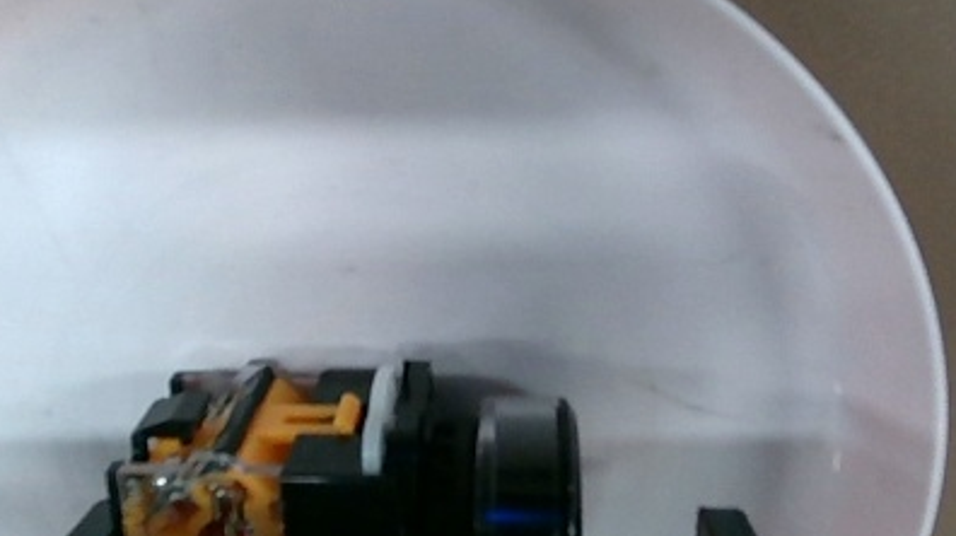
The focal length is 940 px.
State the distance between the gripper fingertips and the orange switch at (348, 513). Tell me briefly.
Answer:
The gap between the jaw tips and the orange switch at (348, 513) is about 35 mm.
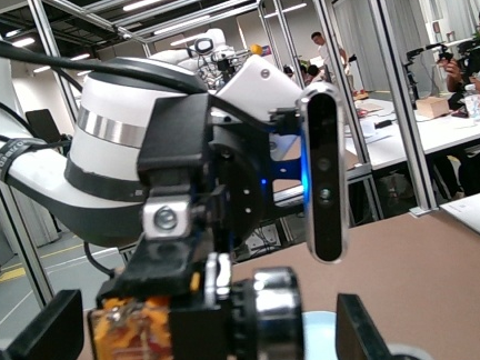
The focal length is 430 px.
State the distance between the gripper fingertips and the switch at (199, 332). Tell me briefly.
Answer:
The gap between the jaw tips and the switch at (199, 332) is about 23 mm.
